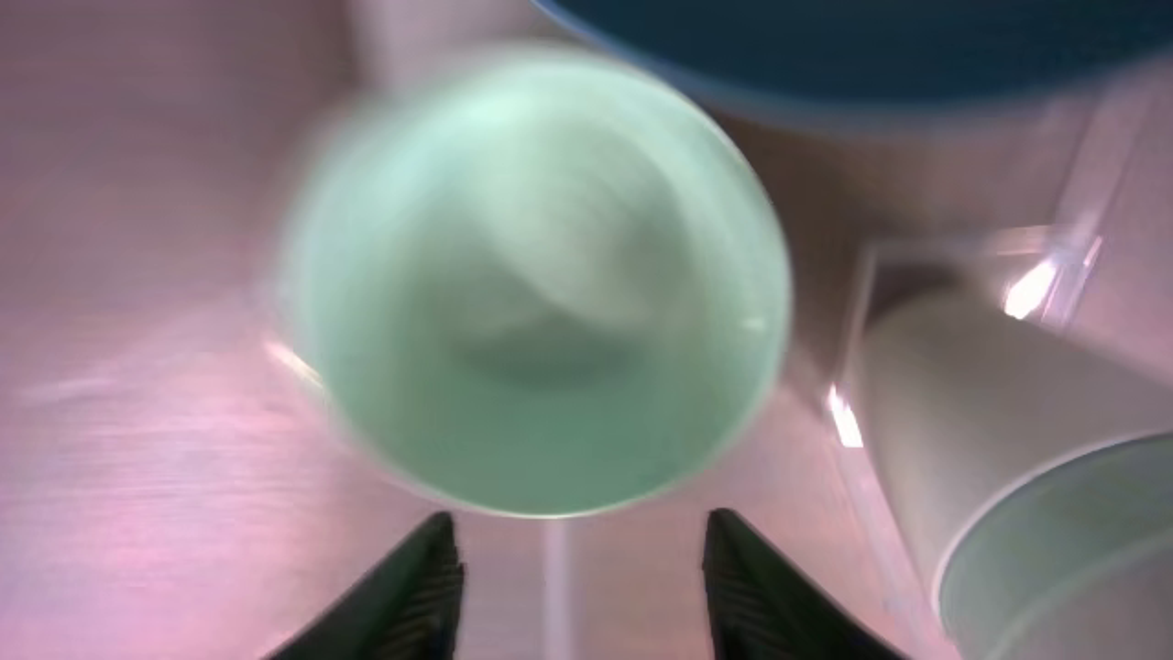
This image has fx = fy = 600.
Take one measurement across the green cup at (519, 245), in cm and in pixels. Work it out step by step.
Real size: about 12.8 cm
Edge pixels: (456, 75), (616, 505)
Size in the image = sqrt((616 - 456)^2 + (505 - 75)^2) = 459 px
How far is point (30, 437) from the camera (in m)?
0.228
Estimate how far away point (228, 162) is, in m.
0.177
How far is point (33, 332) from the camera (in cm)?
20.6
